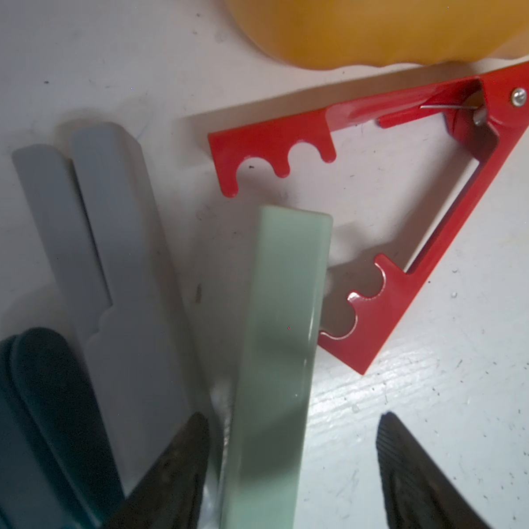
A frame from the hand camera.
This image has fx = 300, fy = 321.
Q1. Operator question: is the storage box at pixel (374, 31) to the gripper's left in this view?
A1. No

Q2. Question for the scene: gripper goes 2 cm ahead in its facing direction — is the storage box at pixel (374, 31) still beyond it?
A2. Yes

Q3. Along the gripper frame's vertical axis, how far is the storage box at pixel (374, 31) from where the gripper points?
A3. 0.11 m up

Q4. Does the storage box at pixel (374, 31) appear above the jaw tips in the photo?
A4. Yes

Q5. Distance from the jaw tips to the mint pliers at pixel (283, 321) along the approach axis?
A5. 0.02 m

